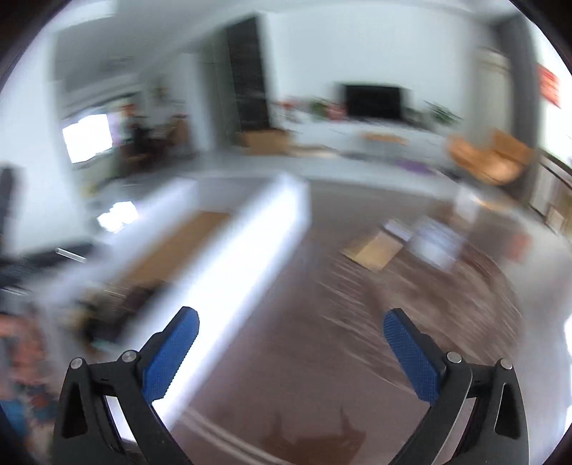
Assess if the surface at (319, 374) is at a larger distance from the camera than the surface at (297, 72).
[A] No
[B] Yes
A

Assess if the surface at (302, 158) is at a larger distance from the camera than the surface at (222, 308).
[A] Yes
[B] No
A

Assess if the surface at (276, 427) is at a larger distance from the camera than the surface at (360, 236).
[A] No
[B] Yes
A

